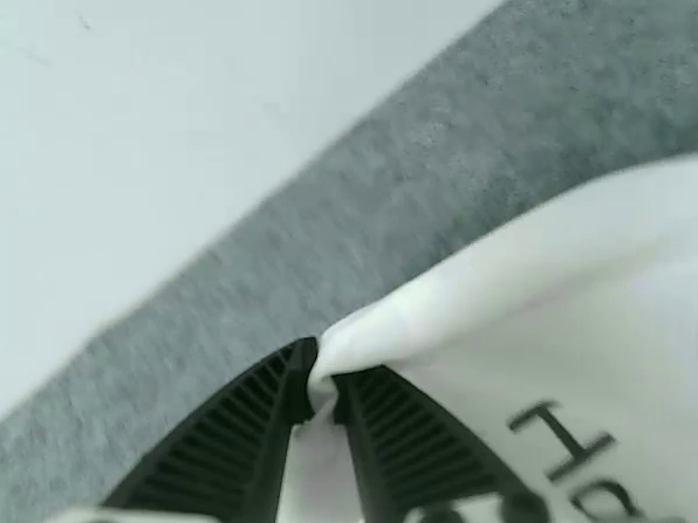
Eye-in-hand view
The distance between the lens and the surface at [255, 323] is 0.268 metres.
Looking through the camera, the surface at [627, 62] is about 0.229 metres away.
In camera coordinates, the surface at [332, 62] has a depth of 0.256 metres.
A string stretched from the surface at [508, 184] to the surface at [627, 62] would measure 0.072 metres.
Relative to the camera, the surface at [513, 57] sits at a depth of 0.257 metres.
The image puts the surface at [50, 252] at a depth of 0.266 metres.
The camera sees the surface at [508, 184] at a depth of 0.234 metres.
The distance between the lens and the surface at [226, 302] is 0.282 metres.
